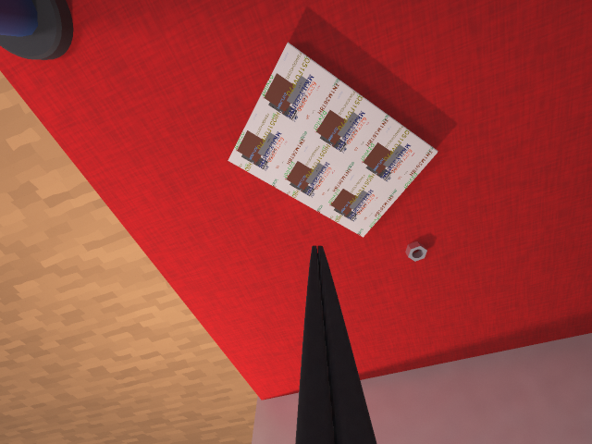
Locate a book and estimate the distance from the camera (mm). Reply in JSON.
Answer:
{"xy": [328, 144], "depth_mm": 340}

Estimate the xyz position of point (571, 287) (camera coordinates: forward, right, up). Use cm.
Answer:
(47.5, 47.1, -11.2)

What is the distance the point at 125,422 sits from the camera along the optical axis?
76.75 inches

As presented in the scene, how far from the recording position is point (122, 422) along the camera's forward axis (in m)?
1.950

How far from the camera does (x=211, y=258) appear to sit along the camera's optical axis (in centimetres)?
45.6

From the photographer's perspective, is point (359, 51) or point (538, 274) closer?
point (359, 51)

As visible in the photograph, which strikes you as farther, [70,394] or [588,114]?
[70,394]

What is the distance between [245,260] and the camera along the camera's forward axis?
1.498ft

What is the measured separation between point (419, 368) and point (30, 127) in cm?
140.1

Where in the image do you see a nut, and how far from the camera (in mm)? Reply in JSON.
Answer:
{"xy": [417, 254], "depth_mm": 439}

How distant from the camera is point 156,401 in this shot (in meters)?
1.815

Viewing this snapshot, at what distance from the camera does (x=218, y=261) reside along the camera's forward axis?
45.8cm

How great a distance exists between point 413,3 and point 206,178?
1.027 feet

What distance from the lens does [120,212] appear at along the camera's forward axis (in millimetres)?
415

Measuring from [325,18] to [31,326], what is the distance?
6.595 ft

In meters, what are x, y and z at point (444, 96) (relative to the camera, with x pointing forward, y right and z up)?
(0.332, 0.178, 0.150)

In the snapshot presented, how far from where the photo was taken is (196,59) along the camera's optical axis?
31.7cm

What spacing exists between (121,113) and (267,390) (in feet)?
2.037

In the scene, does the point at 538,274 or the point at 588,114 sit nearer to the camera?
the point at 588,114
